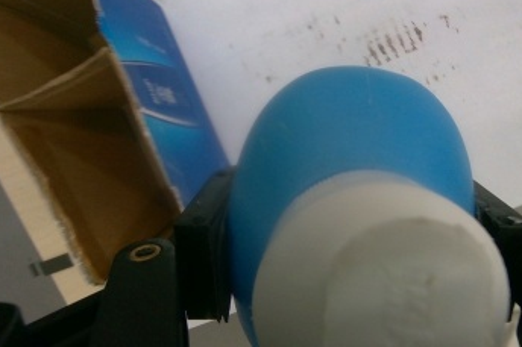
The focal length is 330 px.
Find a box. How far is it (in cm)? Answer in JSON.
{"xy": [87, 81], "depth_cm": 25.7}
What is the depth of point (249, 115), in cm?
39.3
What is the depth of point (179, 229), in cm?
7.5
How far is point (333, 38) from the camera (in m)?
0.38
